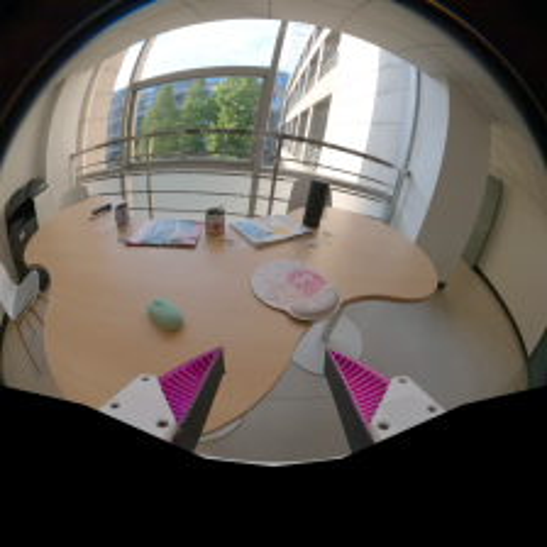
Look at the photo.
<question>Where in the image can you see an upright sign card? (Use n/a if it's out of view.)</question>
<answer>n/a</answer>
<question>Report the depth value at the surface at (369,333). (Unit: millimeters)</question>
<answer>1482</answer>
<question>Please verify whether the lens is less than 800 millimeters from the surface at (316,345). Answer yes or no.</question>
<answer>No</answer>
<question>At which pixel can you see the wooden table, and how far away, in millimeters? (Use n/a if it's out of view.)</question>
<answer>(98,306), 400 millimeters</answer>
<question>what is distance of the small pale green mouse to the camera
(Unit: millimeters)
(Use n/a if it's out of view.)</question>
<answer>397</answer>
